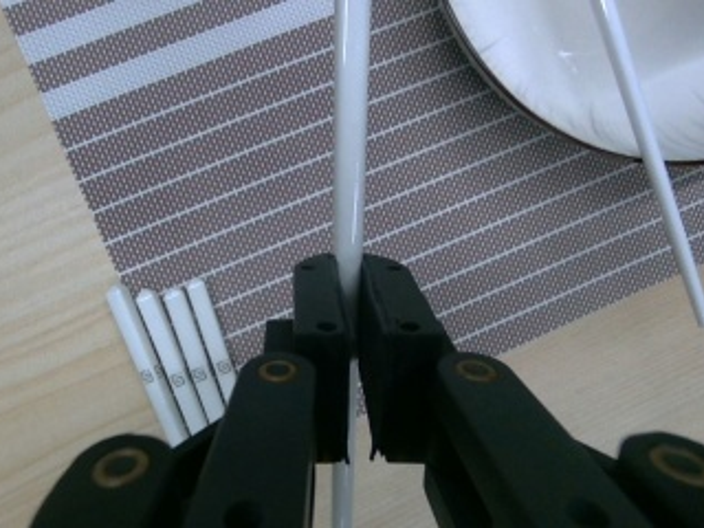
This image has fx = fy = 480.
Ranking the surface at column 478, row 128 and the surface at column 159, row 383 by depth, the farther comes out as the surface at column 478, row 128.
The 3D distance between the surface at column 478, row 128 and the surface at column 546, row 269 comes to 6.5 cm.
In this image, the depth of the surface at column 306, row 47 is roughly 18.6 cm.
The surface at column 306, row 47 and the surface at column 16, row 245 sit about 13.5 cm from each other.
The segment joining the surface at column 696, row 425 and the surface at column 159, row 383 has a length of 22.7 cm.
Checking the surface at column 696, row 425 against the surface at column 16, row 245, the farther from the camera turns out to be the surface at column 696, row 425.
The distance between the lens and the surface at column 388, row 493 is 19.6 cm.
